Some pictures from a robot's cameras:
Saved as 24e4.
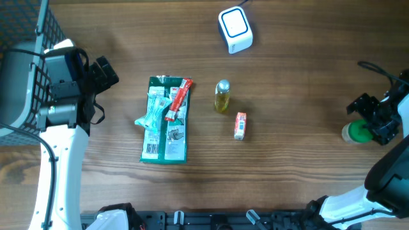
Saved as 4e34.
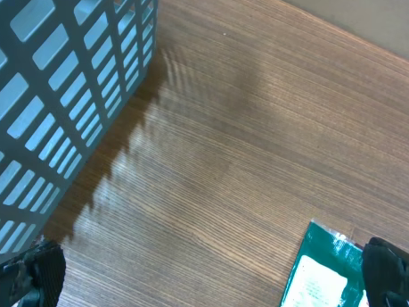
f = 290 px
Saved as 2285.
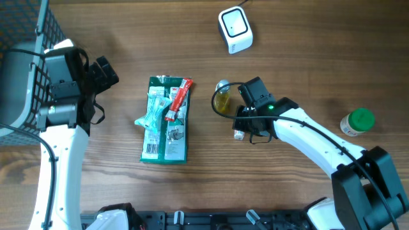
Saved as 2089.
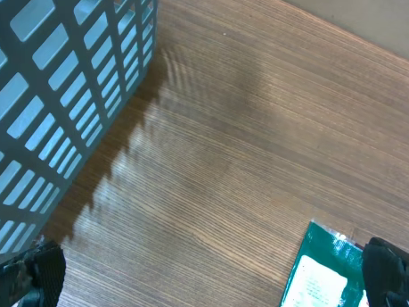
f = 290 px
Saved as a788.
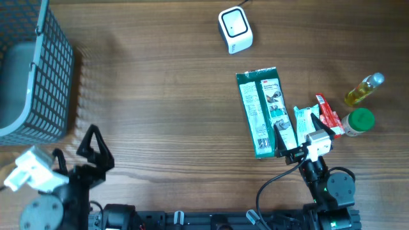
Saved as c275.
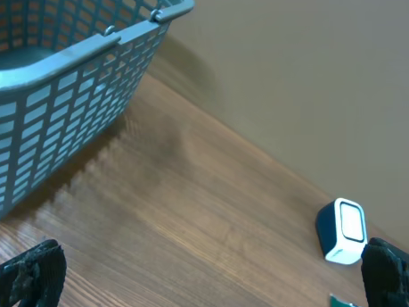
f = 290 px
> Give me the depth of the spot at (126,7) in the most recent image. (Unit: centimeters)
50.0 cm
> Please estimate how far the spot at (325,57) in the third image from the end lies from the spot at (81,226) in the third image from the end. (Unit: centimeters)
39.3 cm
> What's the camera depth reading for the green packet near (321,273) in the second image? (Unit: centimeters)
30.3 cm
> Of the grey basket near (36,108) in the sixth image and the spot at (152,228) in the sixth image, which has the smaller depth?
the grey basket near (36,108) in the sixth image
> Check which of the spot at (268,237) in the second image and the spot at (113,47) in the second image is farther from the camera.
the spot at (268,237) in the second image
